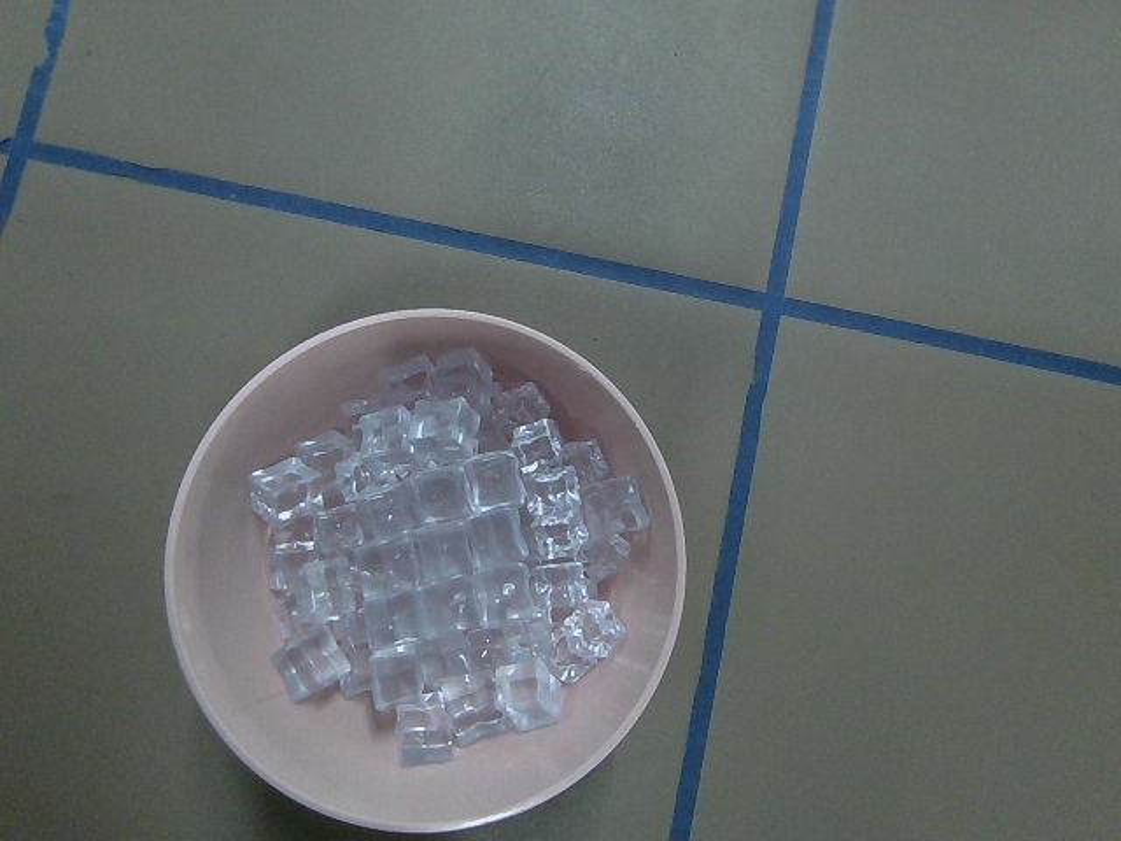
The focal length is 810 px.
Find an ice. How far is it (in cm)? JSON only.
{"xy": [531, 699], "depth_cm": 35.8}
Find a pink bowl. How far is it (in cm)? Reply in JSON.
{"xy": [324, 752], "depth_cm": 33.9}
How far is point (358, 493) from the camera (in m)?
0.361
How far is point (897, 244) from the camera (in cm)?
43.9
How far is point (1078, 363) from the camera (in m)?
0.439
